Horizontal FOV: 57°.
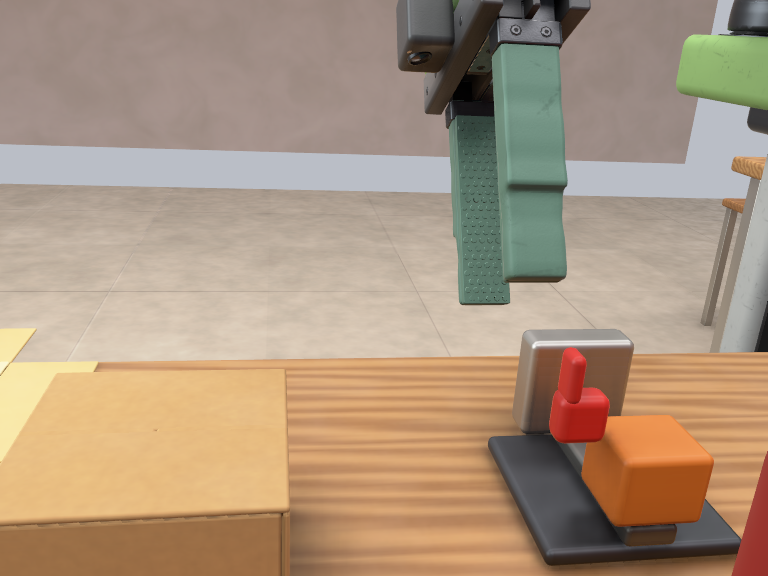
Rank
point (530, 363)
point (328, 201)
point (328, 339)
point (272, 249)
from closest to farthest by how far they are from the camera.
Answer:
point (530, 363) < point (328, 339) < point (272, 249) < point (328, 201)

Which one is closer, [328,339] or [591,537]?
[591,537]

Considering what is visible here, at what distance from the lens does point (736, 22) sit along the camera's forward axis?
100.6 centimetres

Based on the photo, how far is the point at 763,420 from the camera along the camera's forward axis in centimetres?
51.0

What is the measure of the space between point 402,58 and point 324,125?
216.57 inches

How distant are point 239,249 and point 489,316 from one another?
1.260 meters

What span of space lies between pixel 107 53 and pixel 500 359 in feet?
17.942

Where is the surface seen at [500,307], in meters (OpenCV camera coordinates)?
(0.456, 0.076, 2.764)

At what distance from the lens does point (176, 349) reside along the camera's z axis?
2.269 metres

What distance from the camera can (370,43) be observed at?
5509mm

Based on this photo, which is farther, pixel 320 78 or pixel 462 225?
pixel 320 78

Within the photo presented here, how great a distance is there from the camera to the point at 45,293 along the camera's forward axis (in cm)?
265.0

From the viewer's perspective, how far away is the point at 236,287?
281.5 cm

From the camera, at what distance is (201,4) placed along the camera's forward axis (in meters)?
5.243

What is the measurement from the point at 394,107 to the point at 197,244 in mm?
2871

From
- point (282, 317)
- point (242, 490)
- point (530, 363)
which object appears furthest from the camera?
point (282, 317)

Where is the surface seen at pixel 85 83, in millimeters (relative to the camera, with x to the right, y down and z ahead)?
(-2248, -1540, 5321)

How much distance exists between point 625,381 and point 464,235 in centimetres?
17.2

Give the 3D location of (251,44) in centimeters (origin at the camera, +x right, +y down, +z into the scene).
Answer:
(-101.0, -185.7, 538.9)

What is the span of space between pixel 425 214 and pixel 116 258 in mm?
1747

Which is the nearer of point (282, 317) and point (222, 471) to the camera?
point (222, 471)

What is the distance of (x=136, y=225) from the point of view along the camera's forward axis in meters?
3.549

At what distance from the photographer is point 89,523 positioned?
0.823 feet
